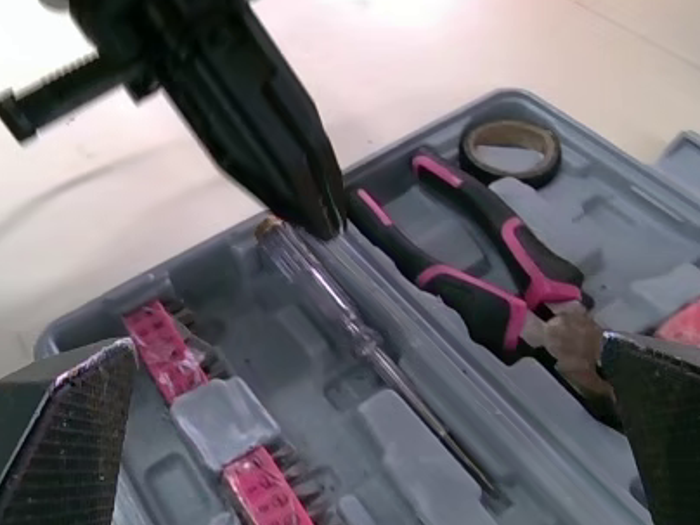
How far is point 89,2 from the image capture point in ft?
0.66

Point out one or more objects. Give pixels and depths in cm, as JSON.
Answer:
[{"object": "tape roll", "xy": [510, 148], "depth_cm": 32.7}, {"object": "thin screwdriver", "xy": [387, 362], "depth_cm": 24.6}]

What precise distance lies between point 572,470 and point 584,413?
2.3 cm

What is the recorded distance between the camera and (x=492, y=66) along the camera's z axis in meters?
0.39

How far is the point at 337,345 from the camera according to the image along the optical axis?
25.4 centimetres

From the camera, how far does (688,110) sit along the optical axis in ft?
1.17

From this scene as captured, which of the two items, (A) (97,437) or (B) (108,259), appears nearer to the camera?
(A) (97,437)

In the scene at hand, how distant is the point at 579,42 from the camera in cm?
40.3

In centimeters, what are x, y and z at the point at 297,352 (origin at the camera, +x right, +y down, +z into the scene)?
(-2.0, 3.4, 25.4)

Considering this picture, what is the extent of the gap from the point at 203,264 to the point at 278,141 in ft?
0.25

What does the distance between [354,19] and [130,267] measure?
0.747 ft

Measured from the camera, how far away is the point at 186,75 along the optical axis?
0.21 metres

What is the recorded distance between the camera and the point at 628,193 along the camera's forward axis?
0.30m

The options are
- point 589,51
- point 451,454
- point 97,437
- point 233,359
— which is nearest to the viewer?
point 97,437

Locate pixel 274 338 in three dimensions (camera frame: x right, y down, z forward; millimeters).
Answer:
(-29, 30, 259)

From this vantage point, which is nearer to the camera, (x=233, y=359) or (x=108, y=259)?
(x=233, y=359)

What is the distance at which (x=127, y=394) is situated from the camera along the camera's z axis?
9.5 cm

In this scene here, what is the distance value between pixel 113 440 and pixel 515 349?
0.600ft
